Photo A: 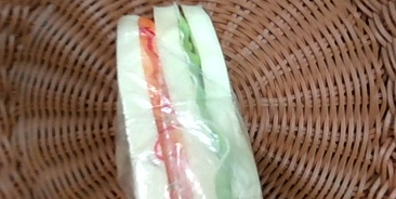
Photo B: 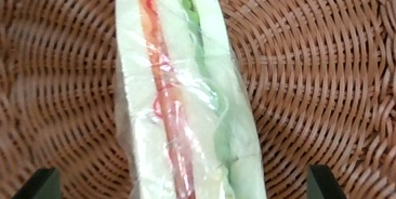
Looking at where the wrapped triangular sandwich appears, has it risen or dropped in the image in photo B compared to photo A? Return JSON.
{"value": "risen"}
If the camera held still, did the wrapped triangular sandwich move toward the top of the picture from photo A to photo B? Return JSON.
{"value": "yes"}
